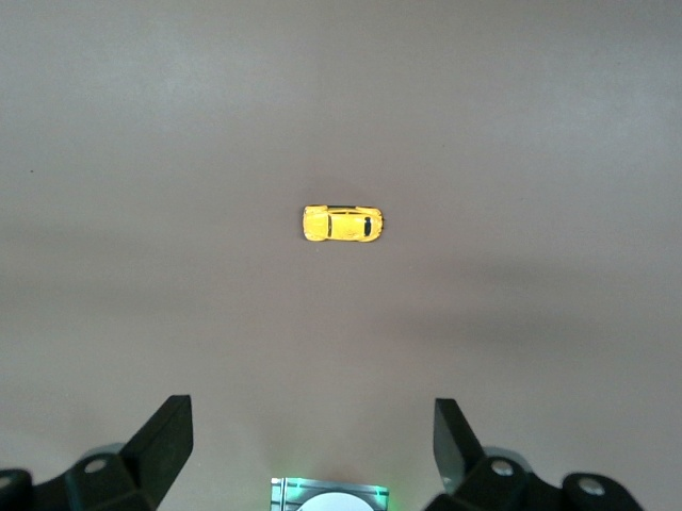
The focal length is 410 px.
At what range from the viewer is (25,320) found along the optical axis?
0.618 meters

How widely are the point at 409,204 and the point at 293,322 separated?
0.239 m

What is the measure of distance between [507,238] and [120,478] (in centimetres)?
55.3

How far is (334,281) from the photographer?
59.3 cm

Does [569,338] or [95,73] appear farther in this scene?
[569,338]

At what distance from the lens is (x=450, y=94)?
525 millimetres

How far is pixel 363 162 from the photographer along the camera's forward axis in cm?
54.9

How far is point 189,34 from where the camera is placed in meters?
0.512

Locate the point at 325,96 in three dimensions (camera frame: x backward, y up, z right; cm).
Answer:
(-52.8, 20.7, -2.3)

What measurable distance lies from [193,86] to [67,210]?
9.89 inches

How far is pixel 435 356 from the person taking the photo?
24.39 inches

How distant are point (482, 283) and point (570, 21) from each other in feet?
1.141

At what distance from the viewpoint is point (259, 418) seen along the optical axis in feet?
2.147

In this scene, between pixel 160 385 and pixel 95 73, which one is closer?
pixel 95 73

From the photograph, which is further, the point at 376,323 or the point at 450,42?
the point at 376,323

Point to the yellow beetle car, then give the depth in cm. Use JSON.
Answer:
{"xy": [342, 224], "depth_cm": 53.6}

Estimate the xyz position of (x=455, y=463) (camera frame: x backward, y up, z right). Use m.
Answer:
(-0.118, -0.060, 0.032)

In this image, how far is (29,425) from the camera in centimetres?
66.6
